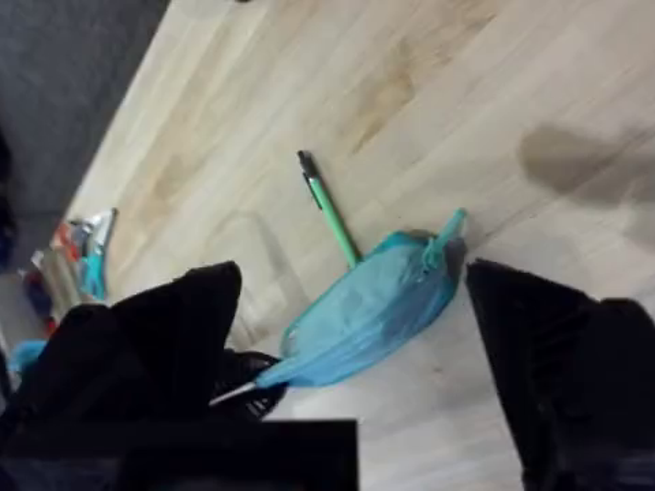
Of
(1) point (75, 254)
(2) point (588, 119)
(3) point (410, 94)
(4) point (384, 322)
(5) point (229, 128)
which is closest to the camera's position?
(2) point (588, 119)

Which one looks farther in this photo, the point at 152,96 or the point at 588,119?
the point at 152,96

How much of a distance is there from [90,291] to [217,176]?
1.458 ft

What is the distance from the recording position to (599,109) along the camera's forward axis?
327 millimetres

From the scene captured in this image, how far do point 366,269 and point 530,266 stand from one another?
129 mm

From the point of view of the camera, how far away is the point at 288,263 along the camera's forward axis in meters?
0.567

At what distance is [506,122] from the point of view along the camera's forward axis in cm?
37.1

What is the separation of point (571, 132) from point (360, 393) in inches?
13.04

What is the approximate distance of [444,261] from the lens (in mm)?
402

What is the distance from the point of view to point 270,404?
19.36 inches

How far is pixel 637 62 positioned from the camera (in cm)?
30.7

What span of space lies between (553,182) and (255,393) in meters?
0.329

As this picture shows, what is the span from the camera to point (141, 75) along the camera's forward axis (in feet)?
2.284

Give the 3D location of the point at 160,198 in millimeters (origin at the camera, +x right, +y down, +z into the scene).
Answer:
(-238, -67, 722)

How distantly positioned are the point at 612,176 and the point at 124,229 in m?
0.707

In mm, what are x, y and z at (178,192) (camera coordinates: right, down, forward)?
(-203, -72, 690)

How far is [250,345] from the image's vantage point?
644 mm

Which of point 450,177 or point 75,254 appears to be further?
point 75,254

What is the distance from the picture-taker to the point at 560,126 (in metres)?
0.346

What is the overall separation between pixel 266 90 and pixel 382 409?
35.8cm

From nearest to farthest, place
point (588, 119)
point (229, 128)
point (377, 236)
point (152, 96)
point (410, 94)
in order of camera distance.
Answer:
point (588, 119) → point (410, 94) → point (377, 236) → point (229, 128) → point (152, 96)

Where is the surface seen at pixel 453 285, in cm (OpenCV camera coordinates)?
(10.9, 3.5, 42.6)

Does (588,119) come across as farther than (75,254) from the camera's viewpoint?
No
